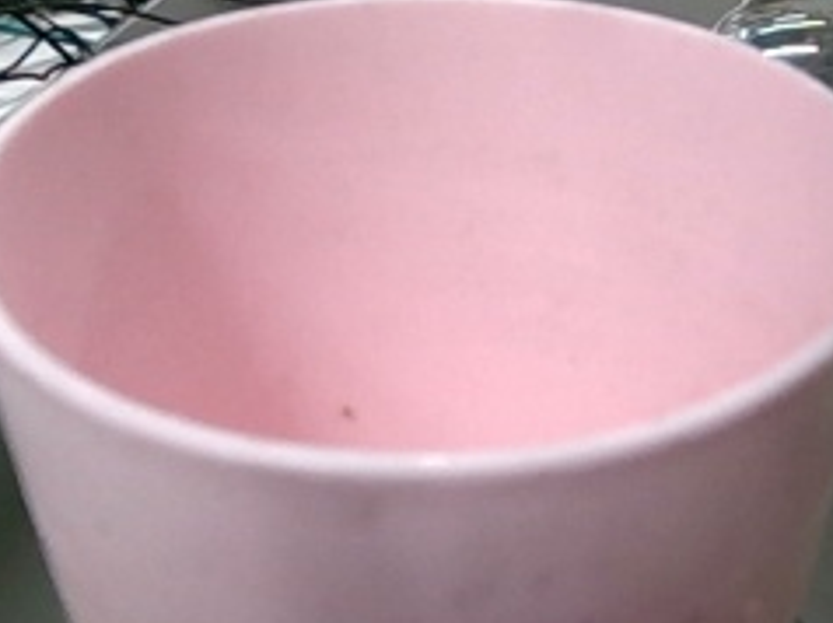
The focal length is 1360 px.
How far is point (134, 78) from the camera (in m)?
0.125
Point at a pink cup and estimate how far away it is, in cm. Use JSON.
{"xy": [439, 474], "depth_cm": 7.6}
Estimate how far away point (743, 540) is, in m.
0.091
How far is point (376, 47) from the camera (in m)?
0.134
